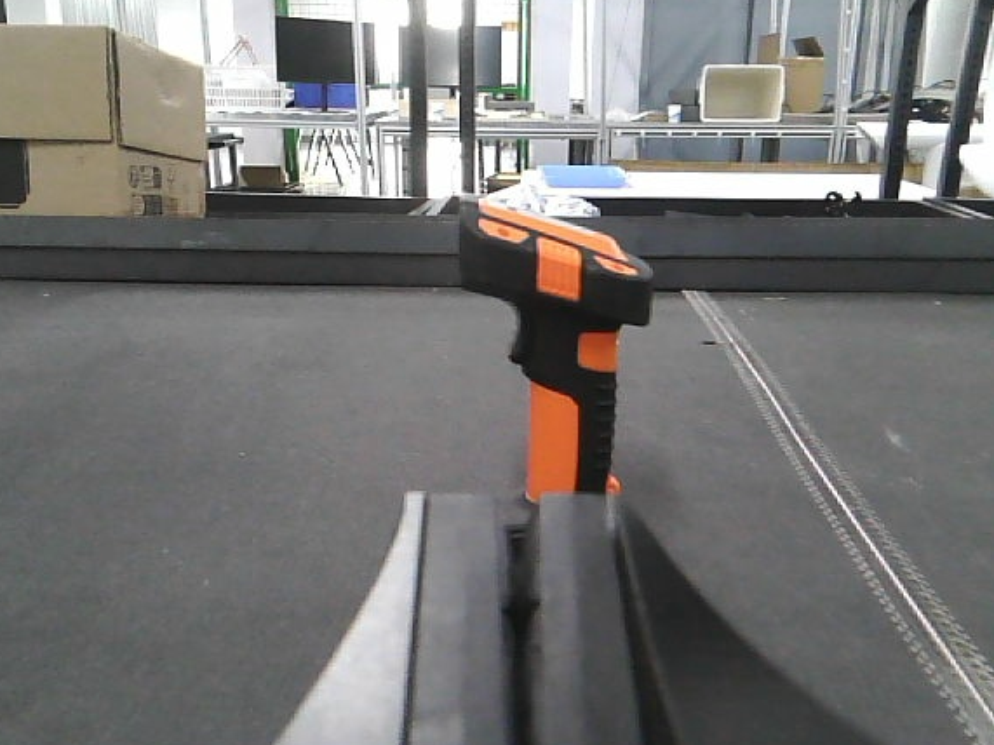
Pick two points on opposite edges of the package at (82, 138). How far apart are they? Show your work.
Real size ≈ 21.4 cm
Edge pixels: (82, 26), (82, 213)
Size in the image = 213 − 26 = 187 px
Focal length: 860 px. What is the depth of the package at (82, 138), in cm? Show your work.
Distance = focal length × real size / size in the image = 860 × 21.4 / 187 = 98.4 cm
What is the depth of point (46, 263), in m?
1.025
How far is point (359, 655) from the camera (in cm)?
8.7
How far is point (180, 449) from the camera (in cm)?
57.5
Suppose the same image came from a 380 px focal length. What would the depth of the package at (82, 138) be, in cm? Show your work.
Distance = focal length × real size / size in the image = 380 × 21.4 / 187 = 43.5 cm
